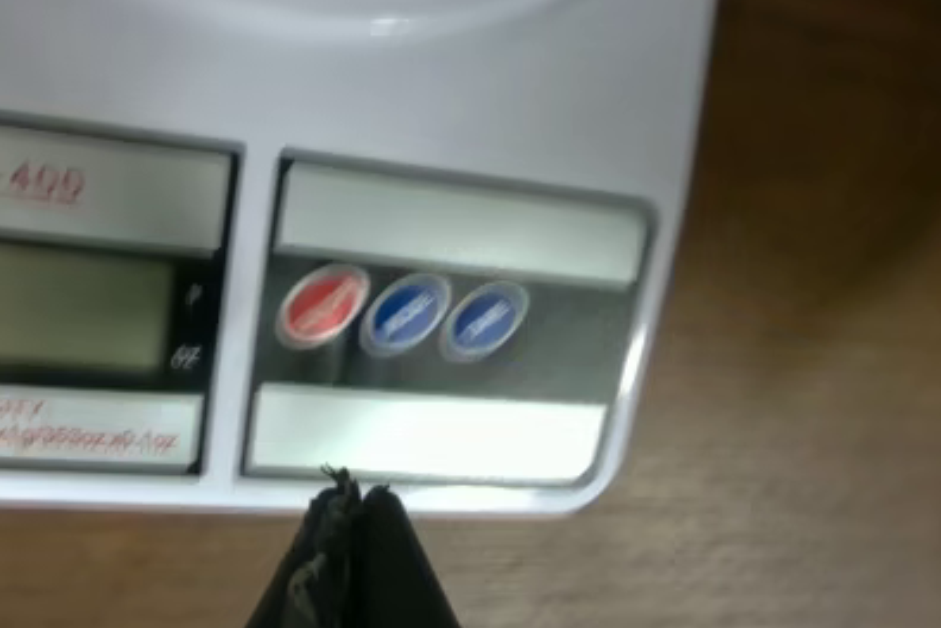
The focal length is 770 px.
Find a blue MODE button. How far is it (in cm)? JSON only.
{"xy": [490, 315], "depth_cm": 13.6}
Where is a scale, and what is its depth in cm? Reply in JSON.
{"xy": [193, 115], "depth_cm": 11.7}
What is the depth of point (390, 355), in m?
0.13
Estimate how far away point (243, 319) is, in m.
0.13
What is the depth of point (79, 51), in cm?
11.2
